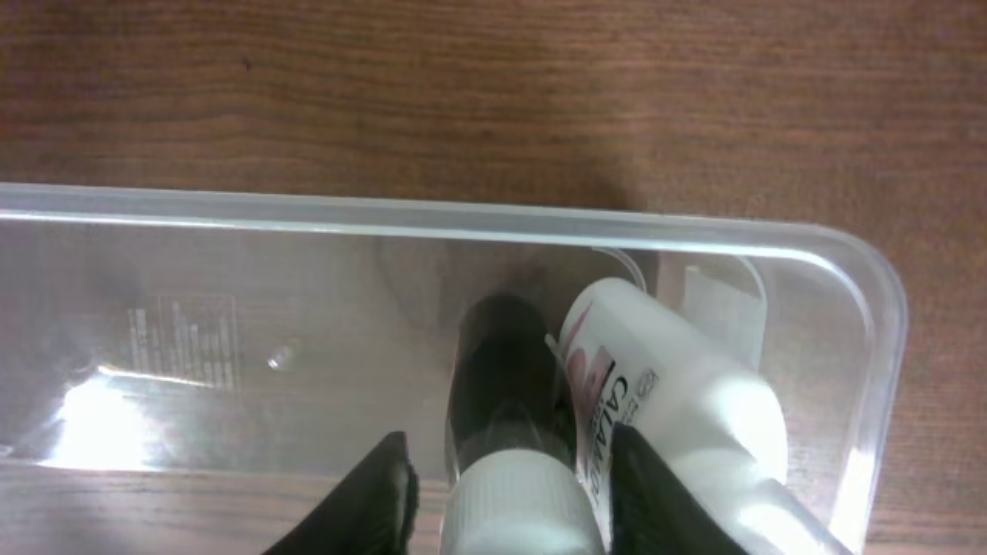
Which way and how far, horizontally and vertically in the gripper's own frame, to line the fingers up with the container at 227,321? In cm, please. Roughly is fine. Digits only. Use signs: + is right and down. [-11, 3]
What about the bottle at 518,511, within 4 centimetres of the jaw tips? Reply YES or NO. YES
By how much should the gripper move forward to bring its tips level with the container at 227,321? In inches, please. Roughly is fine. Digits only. 4
